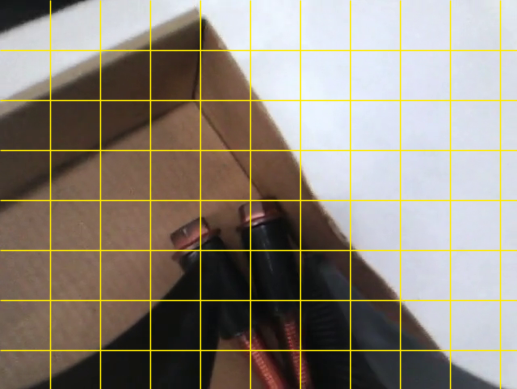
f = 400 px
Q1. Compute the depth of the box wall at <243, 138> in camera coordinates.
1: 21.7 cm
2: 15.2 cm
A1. 2: 15.2 cm

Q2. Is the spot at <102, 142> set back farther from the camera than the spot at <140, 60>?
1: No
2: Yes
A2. 2: Yes

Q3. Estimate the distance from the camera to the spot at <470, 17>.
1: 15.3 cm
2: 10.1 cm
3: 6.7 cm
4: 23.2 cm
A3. 4: 23.2 cm

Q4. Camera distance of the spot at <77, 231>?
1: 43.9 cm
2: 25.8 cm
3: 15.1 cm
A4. 3: 15.1 cm

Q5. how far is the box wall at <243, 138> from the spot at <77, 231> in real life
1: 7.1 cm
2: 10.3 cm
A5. 1: 7.1 cm

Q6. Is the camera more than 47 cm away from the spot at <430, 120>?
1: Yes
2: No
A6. 2: No

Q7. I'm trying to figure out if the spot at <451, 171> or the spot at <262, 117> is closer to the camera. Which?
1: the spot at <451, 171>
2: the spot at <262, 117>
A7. 2: the spot at <262, 117>

